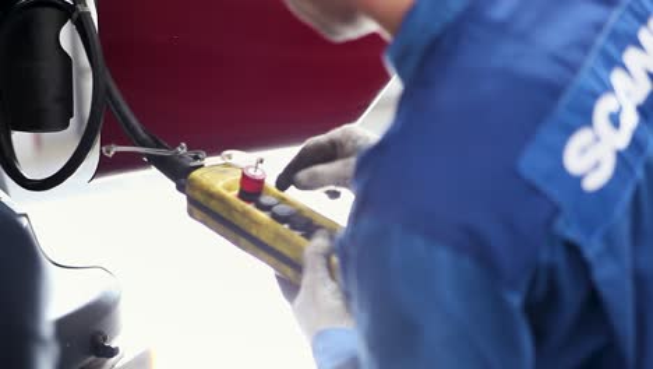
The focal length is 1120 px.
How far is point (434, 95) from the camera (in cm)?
96.3
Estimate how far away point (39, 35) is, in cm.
137.6
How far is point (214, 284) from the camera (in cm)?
171.3
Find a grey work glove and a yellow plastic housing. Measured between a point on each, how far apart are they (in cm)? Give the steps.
Grey work glove: at (320, 291), depth ≈ 130.0 cm
Yellow plastic housing: at (250, 220), depth ≈ 141.9 cm
Difference across the image ≈ 11.9 cm
Depth difference = 141.9 − 130.0 = 11.9 cm
Straight-line distance = √(difference across the image² + depth difference²) = √(11.9² + 11.9²) = 16.8 cm
